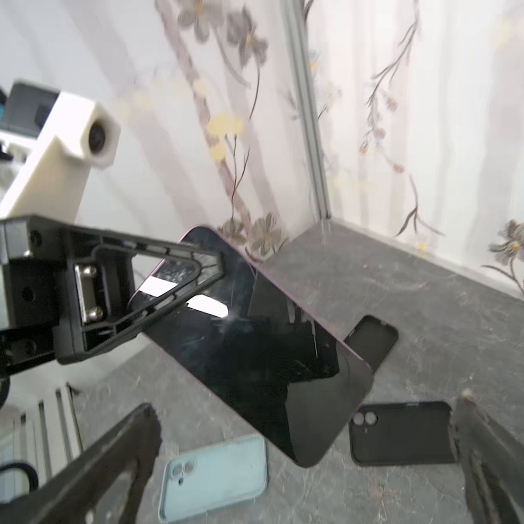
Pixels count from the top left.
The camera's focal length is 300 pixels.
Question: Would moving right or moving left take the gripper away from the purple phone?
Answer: Right

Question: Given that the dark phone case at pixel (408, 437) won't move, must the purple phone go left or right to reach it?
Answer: Right

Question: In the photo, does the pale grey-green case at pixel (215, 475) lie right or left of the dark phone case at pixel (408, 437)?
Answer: Left

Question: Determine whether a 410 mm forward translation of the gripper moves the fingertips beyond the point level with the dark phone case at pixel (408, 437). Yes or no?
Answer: Yes

